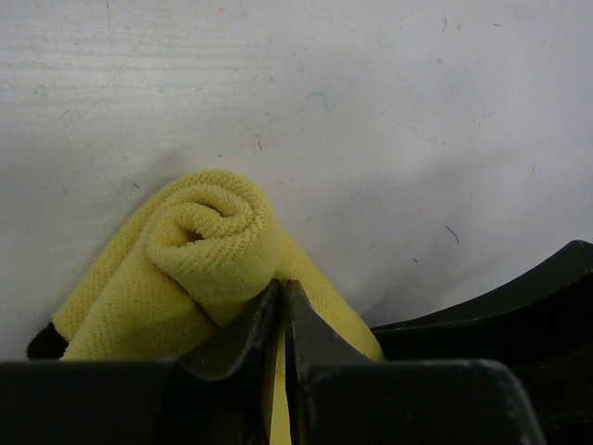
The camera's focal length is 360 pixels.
Would the gripper have to move left or right to meet the yellow towel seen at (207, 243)? left
What distance is the yellow towel from the camera at in cm? 11.3 cm
